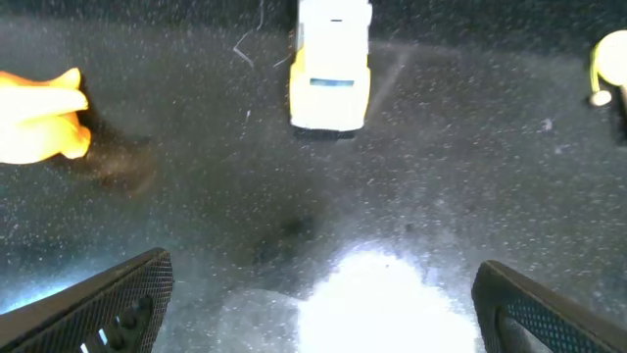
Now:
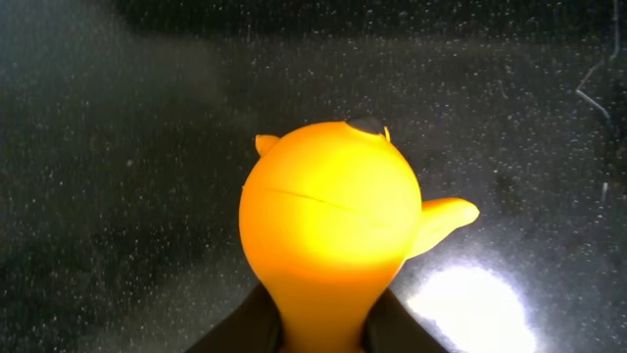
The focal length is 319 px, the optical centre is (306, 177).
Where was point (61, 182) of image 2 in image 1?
out of view
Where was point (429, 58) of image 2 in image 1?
[134, 24]
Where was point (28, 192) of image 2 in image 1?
out of view
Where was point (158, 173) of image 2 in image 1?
out of view
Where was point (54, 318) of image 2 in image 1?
out of view
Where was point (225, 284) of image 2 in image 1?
out of view
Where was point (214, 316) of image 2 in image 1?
out of view
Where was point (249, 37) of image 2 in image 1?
out of view
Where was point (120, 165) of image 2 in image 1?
out of view
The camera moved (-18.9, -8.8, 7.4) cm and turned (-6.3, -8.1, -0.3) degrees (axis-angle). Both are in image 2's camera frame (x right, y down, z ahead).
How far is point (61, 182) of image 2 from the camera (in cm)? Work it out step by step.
Same point in image 1: out of view, so can't triangulate
Estimated depth: about 22.3 cm
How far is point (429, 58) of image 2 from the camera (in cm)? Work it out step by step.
Same point in image 1: (134, 24)
Lens distortion: small
Without the rotation = (134, 24) rotated by (6.3, 8.1, 0.3) degrees = (181, -11)
Disparity in x = 181 - 429 = -248 px
Pixels from centre = 181 - 306 = -125 px
Depth = (focal length * move right - pixels from centre * move ahead) / disparity = (319 * (-18.9) - (-125) * 7.4) / (-248) = (-6029.1 - (-925)) / (-248) = -5104.1 / (-248) = 20.6 cm
